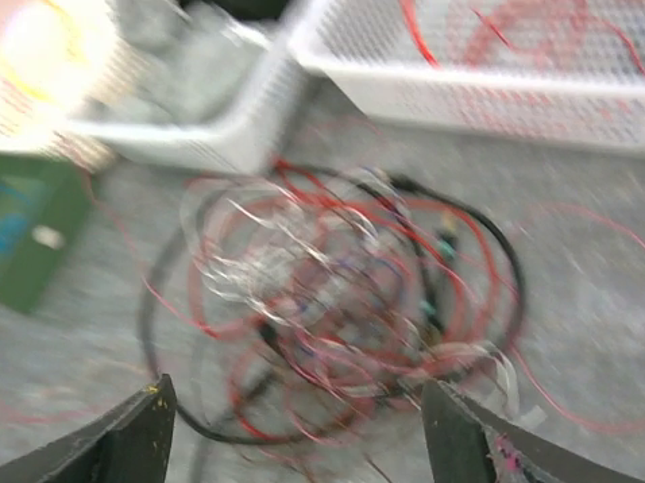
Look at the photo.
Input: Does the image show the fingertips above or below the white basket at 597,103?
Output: Below.
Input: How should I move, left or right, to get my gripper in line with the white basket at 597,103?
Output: Right.
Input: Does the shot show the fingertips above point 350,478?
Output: Yes.
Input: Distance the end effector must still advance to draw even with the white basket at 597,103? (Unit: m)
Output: 0.278 meters.
